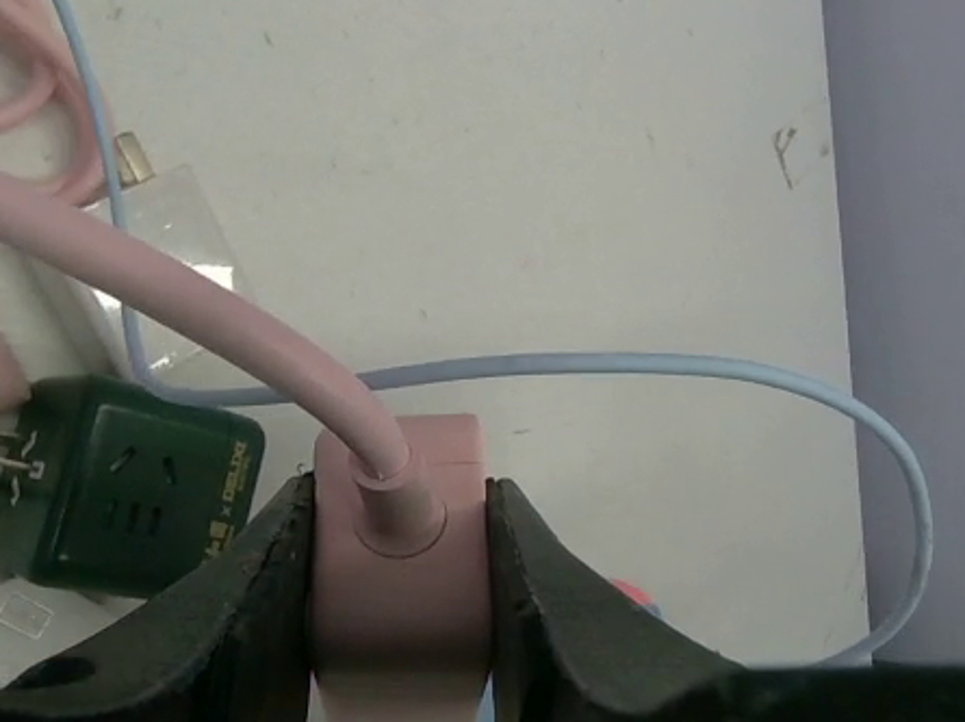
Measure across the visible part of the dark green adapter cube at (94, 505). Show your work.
Actual span ≈ 5.5 cm
Endpoints: (70, 589), (129, 385)
Span in the image = √((129 - 70)² + (589 - 385)²) = 212 px
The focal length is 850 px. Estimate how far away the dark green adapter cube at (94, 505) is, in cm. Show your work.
Distance from the camera = focal length × actual span / span in the image = 850 × 5.5 / 212 = 22.1 cm
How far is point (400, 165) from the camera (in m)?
0.370
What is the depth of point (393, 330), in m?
0.363
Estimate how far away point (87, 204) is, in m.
0.257
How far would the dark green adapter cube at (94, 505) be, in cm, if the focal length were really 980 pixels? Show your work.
Distance from the camera = focal length × actual span / span in the image = 980 × 5.5 / 212 = 25.4 cm
